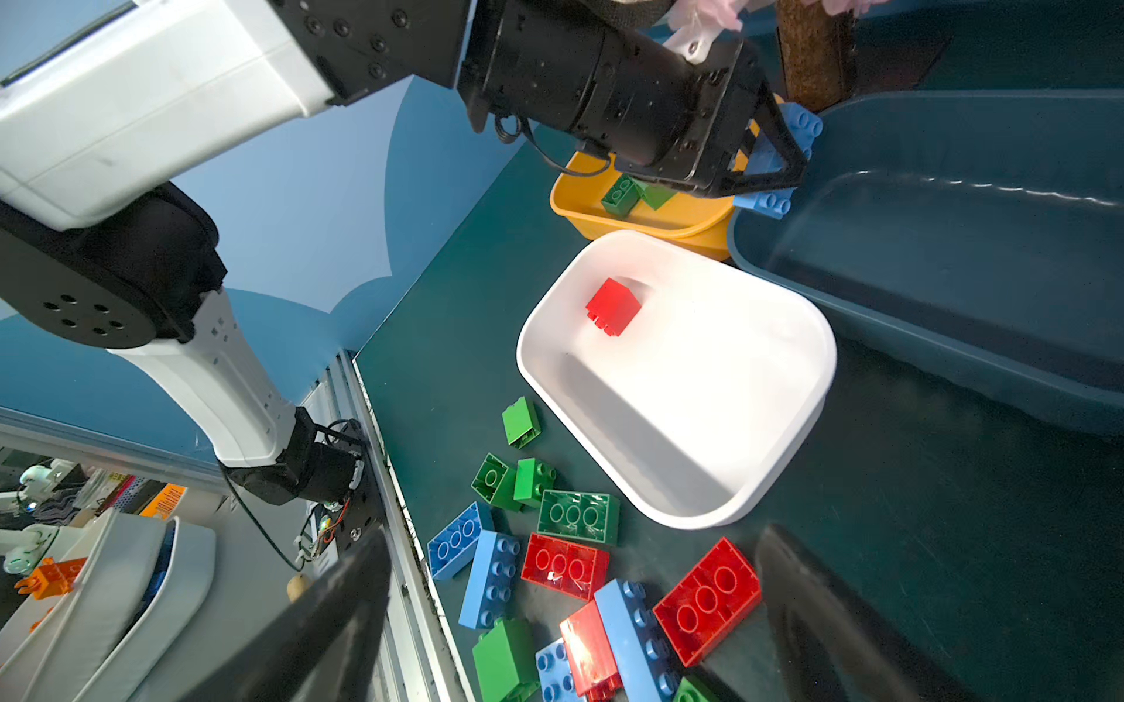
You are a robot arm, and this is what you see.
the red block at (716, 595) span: 6.4 centimetres
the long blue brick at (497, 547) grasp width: 3.6 centimetres
